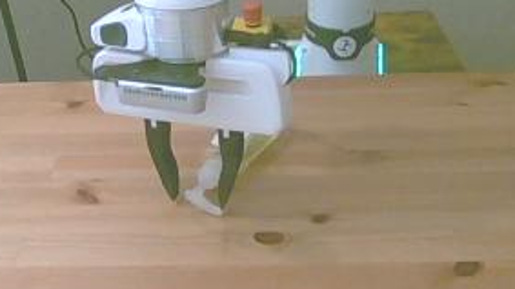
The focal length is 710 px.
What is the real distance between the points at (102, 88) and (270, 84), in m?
0.180
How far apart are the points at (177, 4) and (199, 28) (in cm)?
2.9
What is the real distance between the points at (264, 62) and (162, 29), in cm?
9.5
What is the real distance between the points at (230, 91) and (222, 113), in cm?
2.5
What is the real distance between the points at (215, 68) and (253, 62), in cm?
3.9
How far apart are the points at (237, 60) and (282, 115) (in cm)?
6.8
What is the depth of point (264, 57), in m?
0.647
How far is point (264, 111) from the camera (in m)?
0.661
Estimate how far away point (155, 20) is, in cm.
62.9
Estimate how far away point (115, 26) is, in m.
0.660
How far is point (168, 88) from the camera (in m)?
0.689
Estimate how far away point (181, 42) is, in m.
0.633
